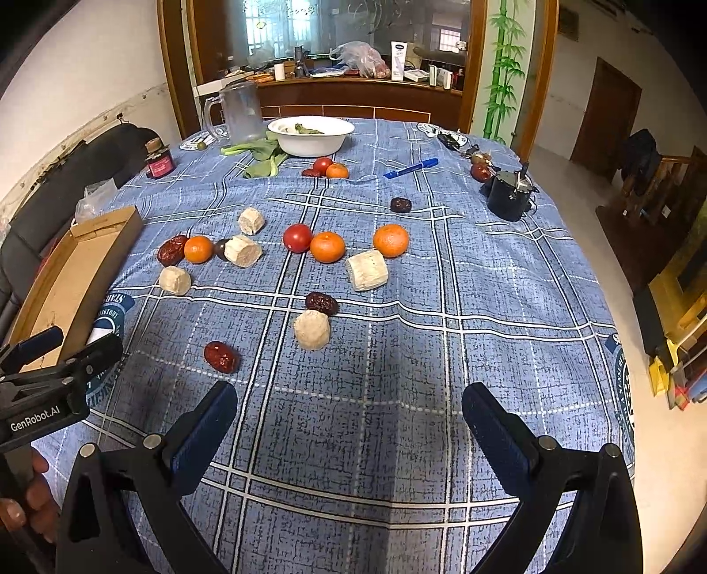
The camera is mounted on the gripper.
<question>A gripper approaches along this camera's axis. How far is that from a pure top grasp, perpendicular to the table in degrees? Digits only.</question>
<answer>40</answer>
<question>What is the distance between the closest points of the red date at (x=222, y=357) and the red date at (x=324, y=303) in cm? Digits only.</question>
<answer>6.9</answer>
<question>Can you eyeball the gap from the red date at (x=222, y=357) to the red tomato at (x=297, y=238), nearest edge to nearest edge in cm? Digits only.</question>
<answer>11.7</answer>
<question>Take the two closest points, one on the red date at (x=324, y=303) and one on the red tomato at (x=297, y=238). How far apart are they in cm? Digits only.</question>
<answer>6.4</answer>
